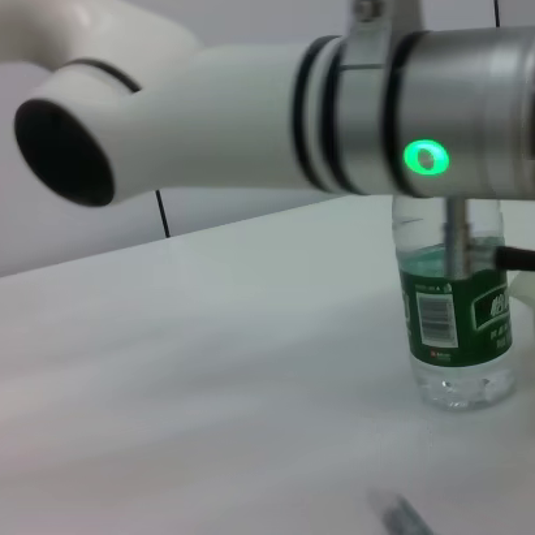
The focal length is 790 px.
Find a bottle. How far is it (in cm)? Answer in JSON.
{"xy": [456, 310], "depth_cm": 41.4}
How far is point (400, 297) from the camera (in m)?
0.593
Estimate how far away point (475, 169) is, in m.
0.291
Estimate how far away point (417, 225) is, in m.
0.411
